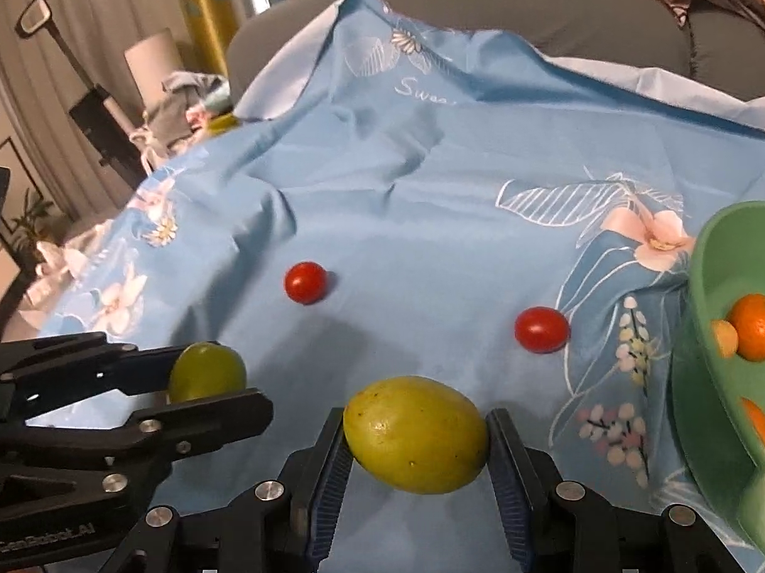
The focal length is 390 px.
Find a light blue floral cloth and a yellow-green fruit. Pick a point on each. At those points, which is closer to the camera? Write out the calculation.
Light blue floral cloth: at (467, 181), depth ≈ 27.8 cm
Yellow-green fruit: at (411, 430), depth ≈ 9.6 cm
Depths: 9.6 < 27.8
Closer: yellow-green fruit
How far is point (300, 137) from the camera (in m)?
0.44
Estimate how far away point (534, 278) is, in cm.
24.2
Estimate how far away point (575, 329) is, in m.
0.21
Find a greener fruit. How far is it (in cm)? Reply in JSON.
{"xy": [205, 371], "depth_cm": 12.6}
